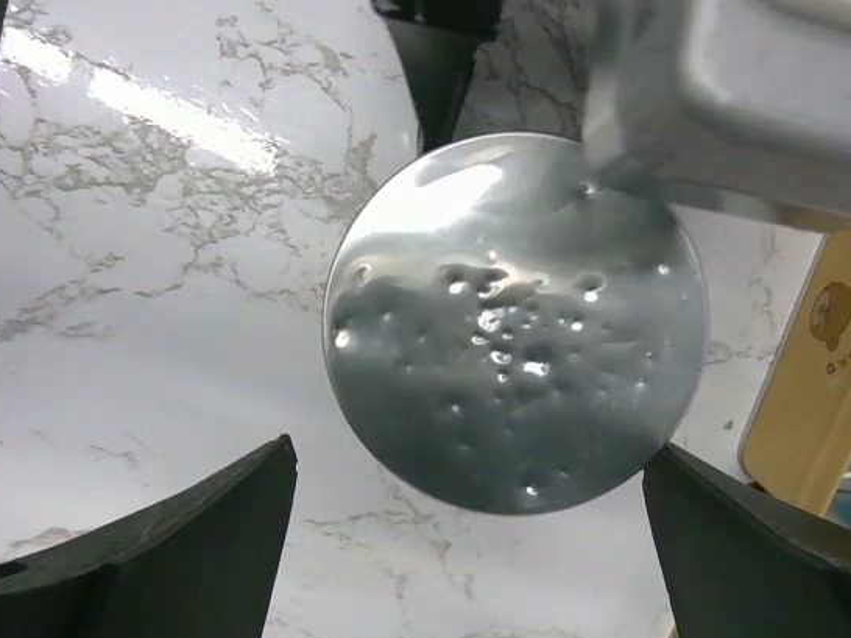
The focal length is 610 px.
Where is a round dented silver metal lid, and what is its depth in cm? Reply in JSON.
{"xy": [516, 304], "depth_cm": 13.1}
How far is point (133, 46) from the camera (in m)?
0.191
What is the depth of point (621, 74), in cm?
6.4
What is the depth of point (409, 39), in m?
0.131
